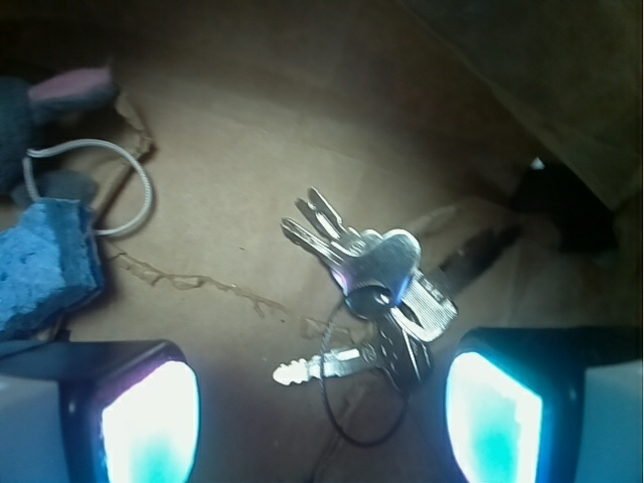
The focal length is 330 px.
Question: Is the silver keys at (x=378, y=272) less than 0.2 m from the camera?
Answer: yes

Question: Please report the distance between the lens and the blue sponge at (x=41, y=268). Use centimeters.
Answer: Its depth is about 8.6 cm.

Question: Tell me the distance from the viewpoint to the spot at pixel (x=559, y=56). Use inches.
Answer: 2.4 in.

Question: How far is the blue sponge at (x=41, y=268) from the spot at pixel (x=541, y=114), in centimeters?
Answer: Straight line: 13.4 cm.

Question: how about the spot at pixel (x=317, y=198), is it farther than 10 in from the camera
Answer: no

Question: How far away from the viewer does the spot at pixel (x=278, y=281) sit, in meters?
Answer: I'd say 0.122 m.

